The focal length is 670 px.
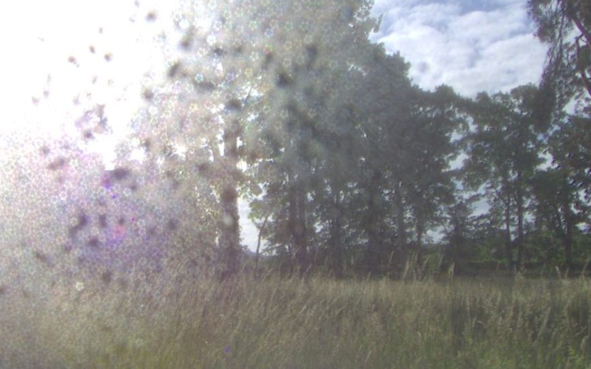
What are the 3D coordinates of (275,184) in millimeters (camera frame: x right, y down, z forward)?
(-676, -1, 21323)

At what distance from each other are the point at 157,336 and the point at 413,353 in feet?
6.43

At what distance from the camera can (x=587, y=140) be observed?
173 feet

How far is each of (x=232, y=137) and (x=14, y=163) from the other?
11.0 m

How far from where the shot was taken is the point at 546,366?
385 cm

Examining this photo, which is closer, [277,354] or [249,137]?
[277,354]

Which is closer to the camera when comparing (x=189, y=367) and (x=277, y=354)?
(x=277, y=354)

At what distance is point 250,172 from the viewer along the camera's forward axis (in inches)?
875

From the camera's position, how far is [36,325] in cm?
543

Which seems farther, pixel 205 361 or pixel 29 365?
pixel 205 361

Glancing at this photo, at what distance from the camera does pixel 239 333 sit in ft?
16.1

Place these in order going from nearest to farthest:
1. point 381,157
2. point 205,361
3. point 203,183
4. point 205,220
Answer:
point 205,361 → point 203,183 → point 205,220 → point 381,157

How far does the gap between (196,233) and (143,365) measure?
1843 centimetres

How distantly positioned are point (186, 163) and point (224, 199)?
151 cm

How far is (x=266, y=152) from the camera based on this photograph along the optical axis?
20.9 m

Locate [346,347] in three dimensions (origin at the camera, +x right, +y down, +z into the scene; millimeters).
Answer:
(323, 1006, 4365)

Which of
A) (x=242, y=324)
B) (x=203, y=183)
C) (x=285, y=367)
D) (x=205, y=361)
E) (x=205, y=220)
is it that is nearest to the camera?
(x=285, y=367)

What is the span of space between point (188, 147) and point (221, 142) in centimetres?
198

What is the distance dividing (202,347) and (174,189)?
1554 centimetres

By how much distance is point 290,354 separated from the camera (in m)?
4.06

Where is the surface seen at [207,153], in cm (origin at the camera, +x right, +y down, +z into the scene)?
(-263, -91, 2018)

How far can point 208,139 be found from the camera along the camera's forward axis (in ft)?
72.6

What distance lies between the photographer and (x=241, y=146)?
21795 millimetres
